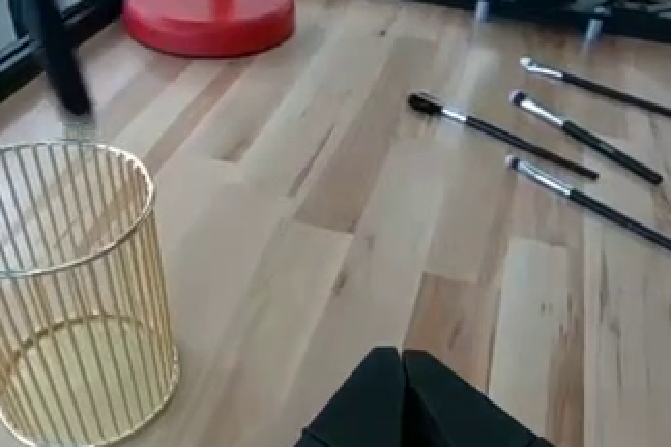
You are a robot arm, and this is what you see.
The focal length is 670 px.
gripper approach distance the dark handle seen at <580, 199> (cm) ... 32
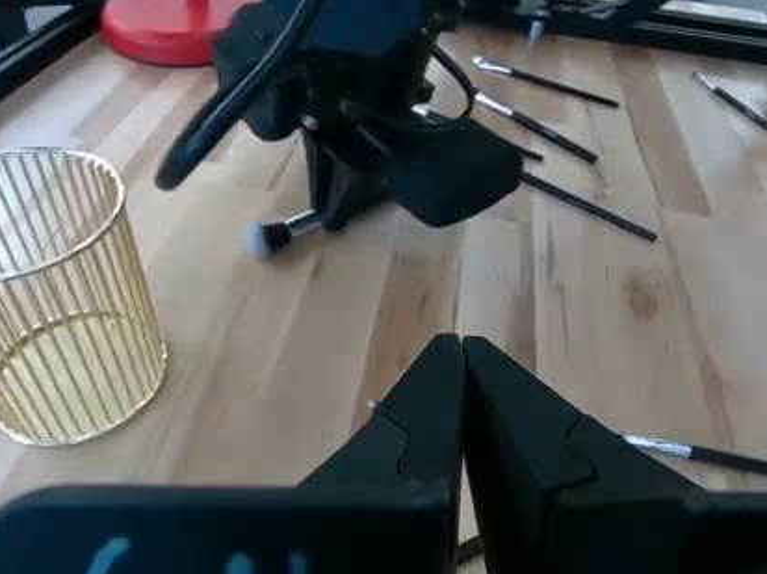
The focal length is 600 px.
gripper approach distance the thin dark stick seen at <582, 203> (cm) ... 32
